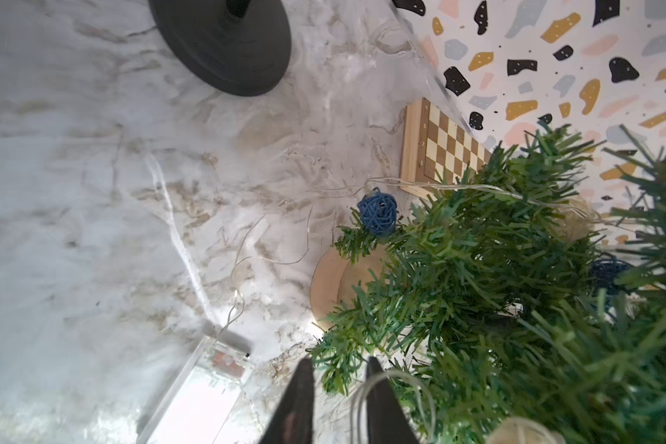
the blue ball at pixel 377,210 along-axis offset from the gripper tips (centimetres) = 10.8
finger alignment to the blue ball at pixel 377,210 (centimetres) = 2.6 right; 1.4 up
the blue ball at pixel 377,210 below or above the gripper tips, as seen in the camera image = above
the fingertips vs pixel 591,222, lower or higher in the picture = lower
